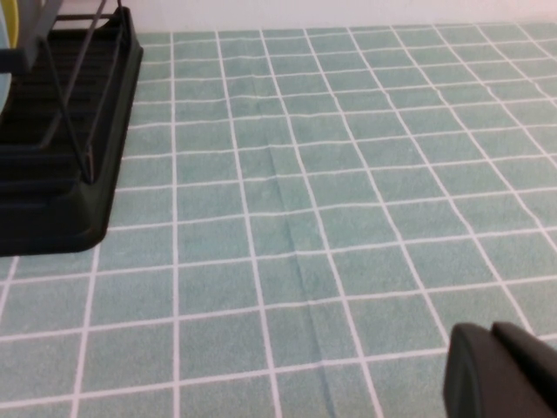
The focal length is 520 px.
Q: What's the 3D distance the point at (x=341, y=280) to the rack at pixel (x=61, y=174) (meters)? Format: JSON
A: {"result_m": 0.199}
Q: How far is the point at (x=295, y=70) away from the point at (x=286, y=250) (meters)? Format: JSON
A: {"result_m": 0.248}
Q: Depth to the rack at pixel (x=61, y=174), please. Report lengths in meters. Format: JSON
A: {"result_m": 0.355}
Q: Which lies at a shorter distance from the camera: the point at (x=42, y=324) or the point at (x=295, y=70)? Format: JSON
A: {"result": "point at (x=42, y=324)"}
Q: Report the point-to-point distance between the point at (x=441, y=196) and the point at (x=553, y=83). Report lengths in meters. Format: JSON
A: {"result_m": 0.233}
